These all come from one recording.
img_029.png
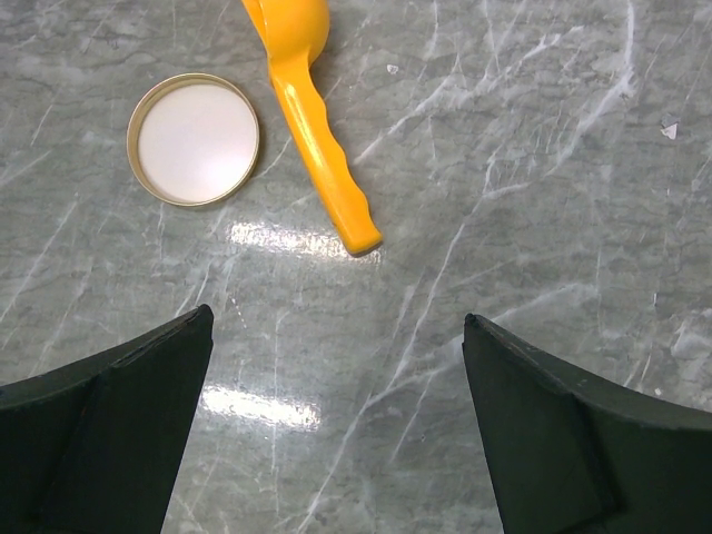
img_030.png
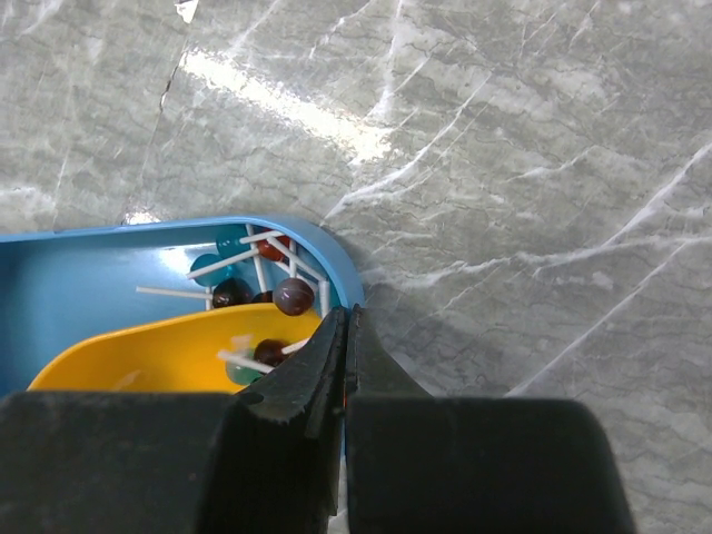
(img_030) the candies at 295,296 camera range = 16.6 cm
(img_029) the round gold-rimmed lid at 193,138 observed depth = 28.1 cm
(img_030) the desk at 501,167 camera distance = 17.1 cm
